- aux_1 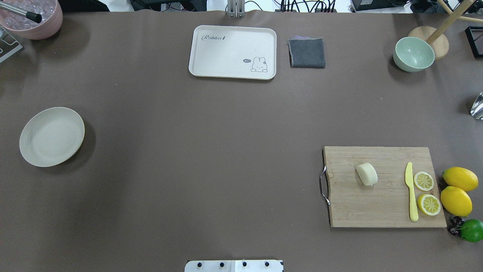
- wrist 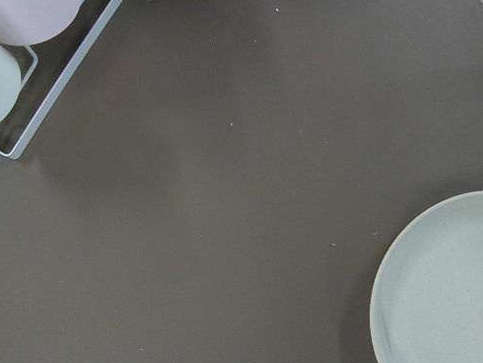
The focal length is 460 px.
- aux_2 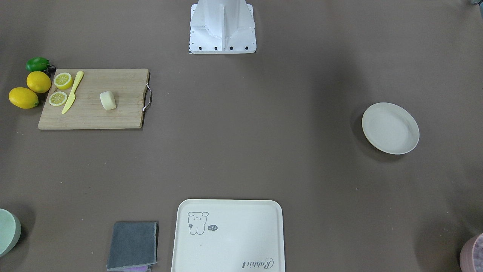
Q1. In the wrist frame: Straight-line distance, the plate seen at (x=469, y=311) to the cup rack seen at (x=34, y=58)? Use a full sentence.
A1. From the plate seen at (x=469, y=311) to the cup rack seen at (x=34, y=58) it is 41.9 cm.

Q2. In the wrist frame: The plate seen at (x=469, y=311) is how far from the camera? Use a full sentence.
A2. The range from the camera to the plate seen at (x=469, y=311) is 36.9 cm.

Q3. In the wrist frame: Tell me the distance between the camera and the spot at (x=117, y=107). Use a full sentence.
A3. From the lens, the spot at (x=117, y=107) is about 39.8 cm away.

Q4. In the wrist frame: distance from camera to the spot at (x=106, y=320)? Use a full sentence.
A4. The z-distance from the camera to the spot at (x=106, y=320) is 37.1 cm.

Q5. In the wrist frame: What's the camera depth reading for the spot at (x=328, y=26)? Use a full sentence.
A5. From the look of it, the spot at (x=328, y=26) is 41.0 cm from the camera.

